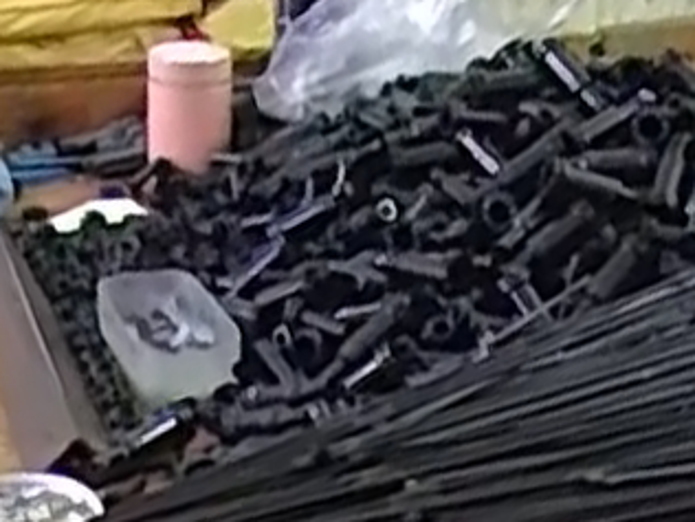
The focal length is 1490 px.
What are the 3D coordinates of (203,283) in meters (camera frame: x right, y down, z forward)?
(-0.093, 0.014, 0.973)

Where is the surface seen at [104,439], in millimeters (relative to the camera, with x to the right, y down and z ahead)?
(-126, 92, 785)

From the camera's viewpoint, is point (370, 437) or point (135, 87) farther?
point (135, 87)

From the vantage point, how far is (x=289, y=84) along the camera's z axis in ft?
3.768

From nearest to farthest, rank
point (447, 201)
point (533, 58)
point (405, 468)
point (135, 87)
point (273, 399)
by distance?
point (405, 468)
point (273, 399)
point (447, 201)
point (533, 58)
point (135, 87)

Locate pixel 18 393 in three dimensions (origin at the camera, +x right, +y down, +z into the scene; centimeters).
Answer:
(-17.8, 7.1, 82.2)

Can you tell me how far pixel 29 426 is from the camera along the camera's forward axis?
79.0 centimetres

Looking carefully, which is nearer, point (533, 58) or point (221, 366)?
point (221, 366)

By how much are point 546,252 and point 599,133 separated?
0.103 metres

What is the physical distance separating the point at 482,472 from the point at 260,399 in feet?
0.835

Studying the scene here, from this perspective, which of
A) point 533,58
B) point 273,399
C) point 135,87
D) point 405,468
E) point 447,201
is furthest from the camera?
point 135,87

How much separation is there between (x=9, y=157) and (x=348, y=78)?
0.892ft

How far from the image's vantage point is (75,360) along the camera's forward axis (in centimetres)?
86.4

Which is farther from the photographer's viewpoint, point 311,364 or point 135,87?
point 135,87

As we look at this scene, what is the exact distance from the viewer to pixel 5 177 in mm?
1111

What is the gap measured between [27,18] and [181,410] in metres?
1.461

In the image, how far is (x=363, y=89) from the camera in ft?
3.694

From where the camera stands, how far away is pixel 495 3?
1.072 m

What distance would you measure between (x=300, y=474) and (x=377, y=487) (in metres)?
0.034

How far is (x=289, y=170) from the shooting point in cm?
99.7

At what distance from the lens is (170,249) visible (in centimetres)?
102.6

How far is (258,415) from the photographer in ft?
2.601

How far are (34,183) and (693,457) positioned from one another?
0.708 meters
